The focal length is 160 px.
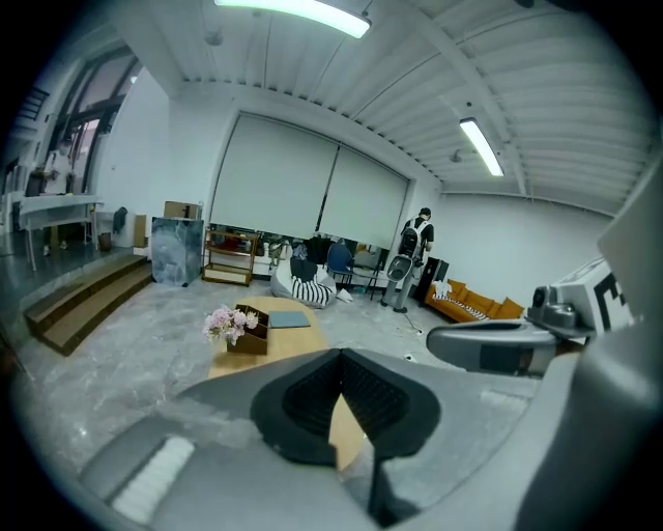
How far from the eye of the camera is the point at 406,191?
9.420 feet

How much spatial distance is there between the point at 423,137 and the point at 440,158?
1.985 feet

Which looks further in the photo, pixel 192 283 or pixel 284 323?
pixel 192 283

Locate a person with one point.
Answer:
[413,259]

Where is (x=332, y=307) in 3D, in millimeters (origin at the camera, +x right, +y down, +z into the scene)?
(-42, 507, 2014)

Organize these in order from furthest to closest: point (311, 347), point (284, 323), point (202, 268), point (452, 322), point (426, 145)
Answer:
1. point (452, 322)
2. point (426, 145)
3. point (202, 268)
4. point (284, 323)
5. point (311, 347)

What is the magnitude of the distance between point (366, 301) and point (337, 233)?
1231mm

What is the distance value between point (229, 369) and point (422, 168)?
3.802 meters

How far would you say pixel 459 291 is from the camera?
8.037 ft

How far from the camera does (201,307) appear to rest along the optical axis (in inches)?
48.54

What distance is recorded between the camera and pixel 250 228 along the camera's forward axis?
2129mm

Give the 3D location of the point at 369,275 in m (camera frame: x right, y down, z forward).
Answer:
(0.565, 0.108, 2.561)

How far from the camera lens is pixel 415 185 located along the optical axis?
269.9 centimetres

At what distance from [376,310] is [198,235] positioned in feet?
8.617

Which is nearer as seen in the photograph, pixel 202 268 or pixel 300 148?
pixel 202 268

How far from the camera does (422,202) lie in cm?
288.4

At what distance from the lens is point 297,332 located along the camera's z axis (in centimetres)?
74.6

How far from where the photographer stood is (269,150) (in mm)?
1871
